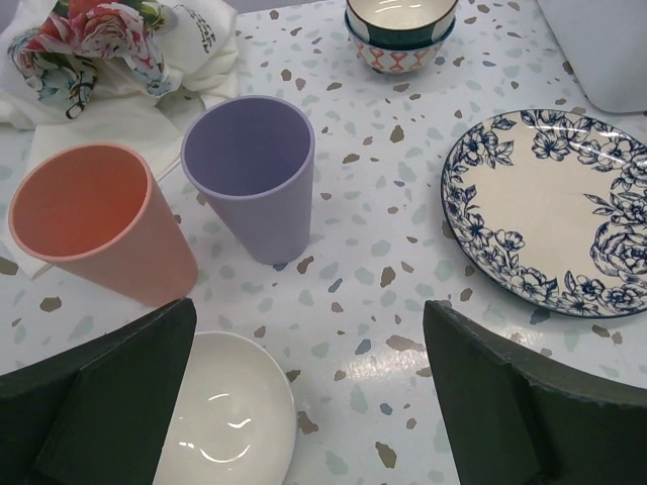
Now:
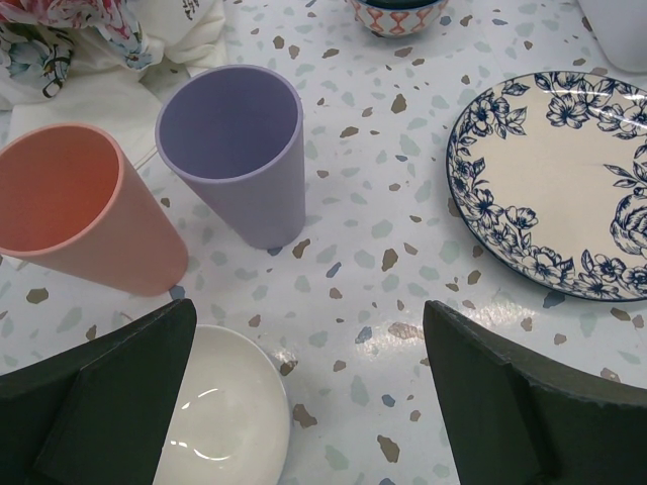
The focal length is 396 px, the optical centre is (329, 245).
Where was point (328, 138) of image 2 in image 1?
[331, 164]
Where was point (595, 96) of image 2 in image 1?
[575, 132]
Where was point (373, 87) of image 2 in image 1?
[373, 118]
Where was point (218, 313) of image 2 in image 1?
[226, 324]
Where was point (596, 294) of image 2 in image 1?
[578, 311]
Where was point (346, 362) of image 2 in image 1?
[346, 372]
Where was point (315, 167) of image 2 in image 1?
[319, 189]
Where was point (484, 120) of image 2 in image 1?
[475, 151]
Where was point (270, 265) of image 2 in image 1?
[275, 279]
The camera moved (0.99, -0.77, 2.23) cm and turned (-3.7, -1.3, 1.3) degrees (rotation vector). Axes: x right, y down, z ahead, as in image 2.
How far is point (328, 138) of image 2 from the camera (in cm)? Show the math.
Same point in image 1: (331, 164)
Lens distortion: small
Corrected for the turn = (331, 164) rotated by (3.7, 1.3, -1.3) degrees = (338, 137)
Parallax in x = 338 - 328 = 10 px
Pixels from centre = 338 - 329 = 9 px
Depth = (focal length · move right - pixels from centre · move ahead) / parallax = (396 · 0.99 - 9 · 2.23) / 10 = (392.04 - 20.07) / 10 = 371.97 / 10 = 37.2 cm
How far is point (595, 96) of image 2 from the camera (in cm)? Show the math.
Same point in image 1: (575, 132)
Lens distortion: small
Corrected for the turn = (575, 132) rotated by (3.7, 1.3, -1.3) degrees = (590, 96)
Parallax in x = 590 - 595 = -5 px, too small to triangulate
Depth by eye ≈ 35.2 cm
